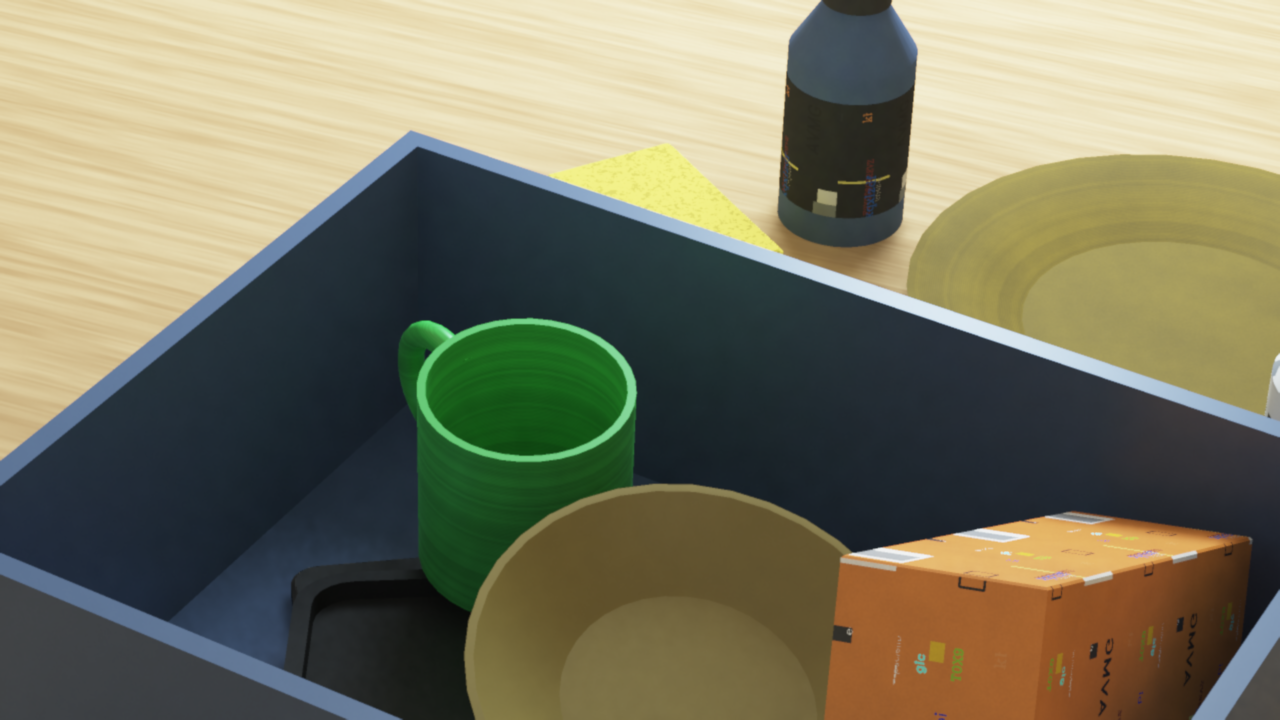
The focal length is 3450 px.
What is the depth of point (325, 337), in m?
1.307
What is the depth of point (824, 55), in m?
1.450
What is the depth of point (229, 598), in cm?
128.1
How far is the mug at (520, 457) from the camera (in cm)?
123.0
